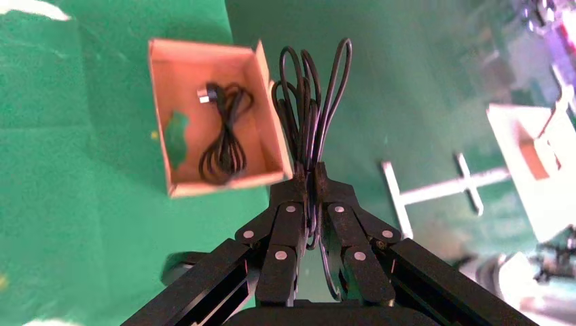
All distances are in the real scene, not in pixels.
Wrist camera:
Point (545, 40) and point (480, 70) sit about 0.80 meters from each other.
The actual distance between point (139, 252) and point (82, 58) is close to 0.30 meters.
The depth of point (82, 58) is 0.44 meters.
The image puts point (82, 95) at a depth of 0.42 meters.
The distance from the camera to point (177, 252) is 0.42 meters.
